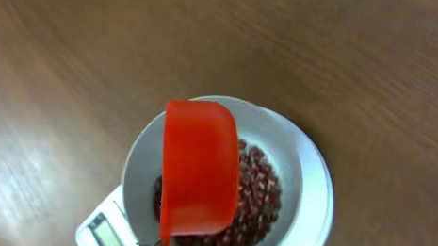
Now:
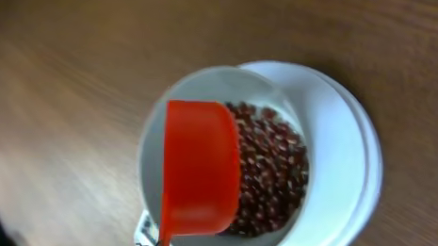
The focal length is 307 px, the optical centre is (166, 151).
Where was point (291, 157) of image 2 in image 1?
[267, 196]
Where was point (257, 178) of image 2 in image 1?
hidden
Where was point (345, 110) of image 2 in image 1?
[320, 170]
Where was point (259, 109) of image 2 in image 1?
[249, 146]
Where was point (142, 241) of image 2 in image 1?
[85, 238]
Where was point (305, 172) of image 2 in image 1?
[276, 212]
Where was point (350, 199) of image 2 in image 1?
[305, 244]
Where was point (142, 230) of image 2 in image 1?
[89, 226]
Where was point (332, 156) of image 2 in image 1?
[301, 205]
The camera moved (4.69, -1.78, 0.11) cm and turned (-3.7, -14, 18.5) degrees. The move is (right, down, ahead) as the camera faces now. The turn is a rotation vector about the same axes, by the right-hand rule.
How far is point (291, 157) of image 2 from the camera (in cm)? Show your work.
In image 1: (267, 196)
Lens distortion: small
Without the rotation = (267, 196) rotated by (3.7, 14, -18.5) degrees = (365, 129)
Parallax in x = 365 - 291 = 74 px
Pixels from centre = 365 - 166 = 199 px
Depth = (focal length * move right - pixels from centre * move ahead) / parallax = (307 * 4.69 - 199 * 0.11) / 74 = (1439.83 - 21.89) / 74 = 1417.94 / 74 = 19.2 cm
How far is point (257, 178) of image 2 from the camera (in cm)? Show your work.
In image 1: hidden, so can't triangulate
Estimated depth ≈ 20.3 cm
